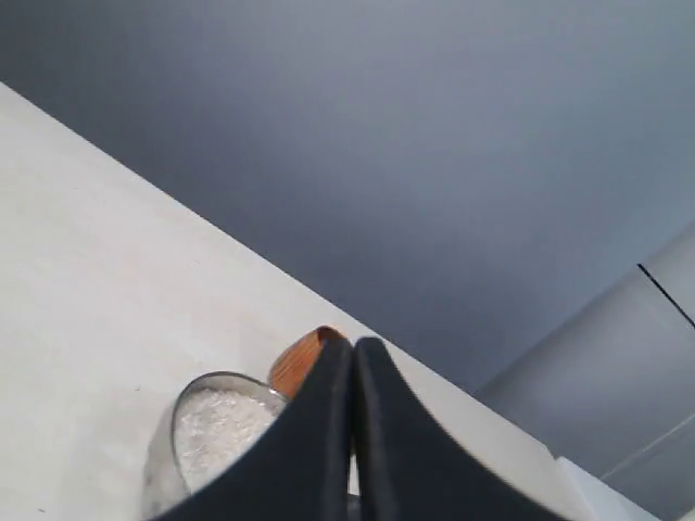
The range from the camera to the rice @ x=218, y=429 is 14 inches.
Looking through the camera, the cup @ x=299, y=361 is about 19 inches away.
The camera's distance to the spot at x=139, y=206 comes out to 24 inches.
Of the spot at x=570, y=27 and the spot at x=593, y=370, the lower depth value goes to the spot at x=570, y=27.
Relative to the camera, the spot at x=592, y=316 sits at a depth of 49 inches.
